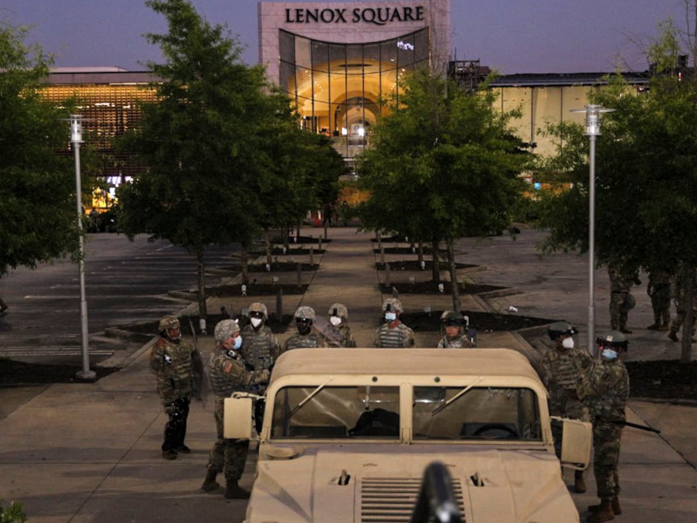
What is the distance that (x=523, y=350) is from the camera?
64.8 ft

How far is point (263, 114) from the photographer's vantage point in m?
25.9

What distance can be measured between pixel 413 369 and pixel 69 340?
54.6 ft

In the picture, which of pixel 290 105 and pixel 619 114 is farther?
pixel 290 105

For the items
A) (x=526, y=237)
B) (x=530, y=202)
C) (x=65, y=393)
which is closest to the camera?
(x=65, y=393)

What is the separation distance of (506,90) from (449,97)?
2212 inches

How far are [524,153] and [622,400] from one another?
15.6m

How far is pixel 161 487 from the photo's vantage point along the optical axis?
10724 mm

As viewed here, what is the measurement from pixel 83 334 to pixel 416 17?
65.3m

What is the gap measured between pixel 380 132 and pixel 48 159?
9312 mm

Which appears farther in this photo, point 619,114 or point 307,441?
point 619,114

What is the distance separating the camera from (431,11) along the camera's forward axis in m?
25.5

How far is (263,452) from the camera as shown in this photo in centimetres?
653

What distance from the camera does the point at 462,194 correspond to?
22.4 metres

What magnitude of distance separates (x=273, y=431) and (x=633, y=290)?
2469cm

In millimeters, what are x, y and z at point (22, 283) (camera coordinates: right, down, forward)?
(-11320, 762, 35698)

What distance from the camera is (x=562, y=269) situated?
38.2 metres

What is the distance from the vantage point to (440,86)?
2325cm

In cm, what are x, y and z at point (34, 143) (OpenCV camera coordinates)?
(-513, -192, 1679)

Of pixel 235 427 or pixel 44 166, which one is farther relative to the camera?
pixel 44 166

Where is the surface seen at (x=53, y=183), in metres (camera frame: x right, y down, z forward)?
(-4.81, -1.26, 16.73)

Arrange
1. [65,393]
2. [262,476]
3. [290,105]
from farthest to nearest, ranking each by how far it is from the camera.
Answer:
[290,105]
[65,393]
[262,476]

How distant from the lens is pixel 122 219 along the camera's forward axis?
22464 millimetres
